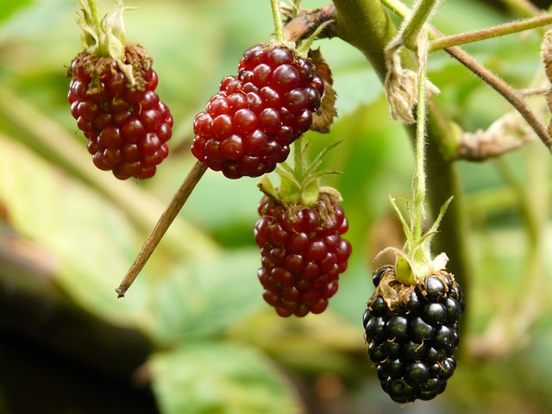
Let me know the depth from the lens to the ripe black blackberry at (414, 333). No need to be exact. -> I'd estimate 7 inches.
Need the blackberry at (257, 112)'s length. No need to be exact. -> 1 inch or so.
